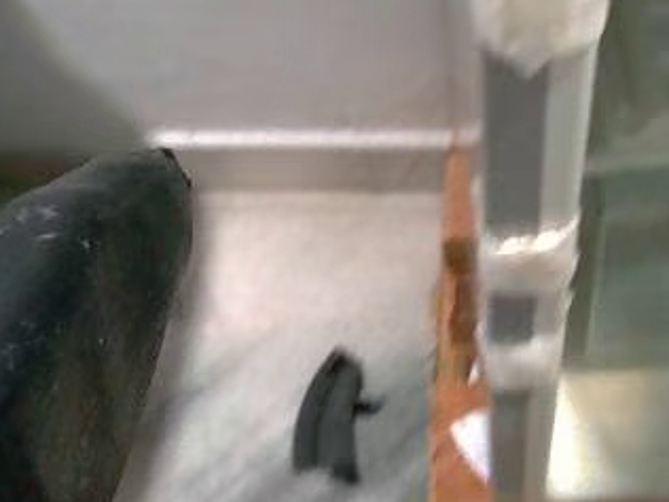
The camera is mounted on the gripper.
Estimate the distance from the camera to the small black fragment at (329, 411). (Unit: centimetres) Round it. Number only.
85
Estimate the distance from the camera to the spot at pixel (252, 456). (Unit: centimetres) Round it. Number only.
85
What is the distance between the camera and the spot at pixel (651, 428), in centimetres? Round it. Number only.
54
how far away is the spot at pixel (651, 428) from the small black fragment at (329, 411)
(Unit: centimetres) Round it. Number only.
37
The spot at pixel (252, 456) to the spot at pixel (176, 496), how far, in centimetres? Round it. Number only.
8
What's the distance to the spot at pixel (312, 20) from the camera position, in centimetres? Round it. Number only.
80
